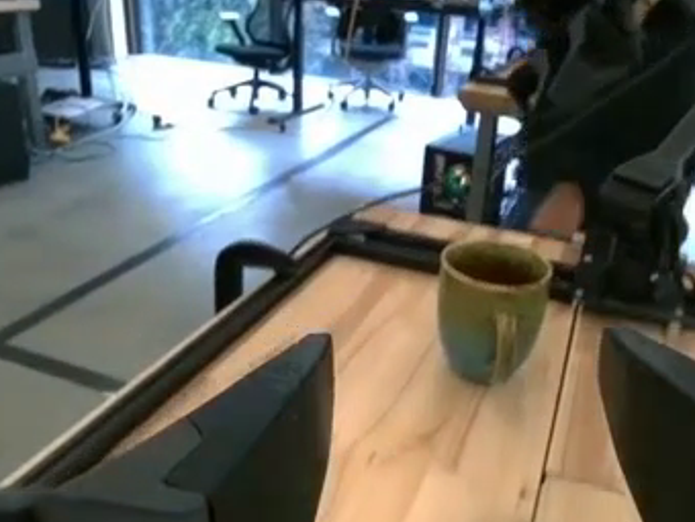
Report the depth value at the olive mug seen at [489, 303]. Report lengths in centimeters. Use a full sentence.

The camera is separated from the olive mug seen at [489, 303] by 54.7 cm.

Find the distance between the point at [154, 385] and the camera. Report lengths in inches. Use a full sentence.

From the lens, the point at [154, 385] is about 22.7 in away.

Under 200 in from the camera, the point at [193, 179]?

yes

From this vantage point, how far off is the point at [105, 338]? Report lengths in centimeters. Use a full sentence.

In this image, the depth of the point at [105, 338] is roughly 208.5 cm.

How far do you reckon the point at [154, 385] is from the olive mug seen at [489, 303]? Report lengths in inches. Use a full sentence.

The actual distance between the point at [154, 385] and the olive mug seen at [489, 303] is close to 11.5 in.

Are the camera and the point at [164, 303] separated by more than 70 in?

yes

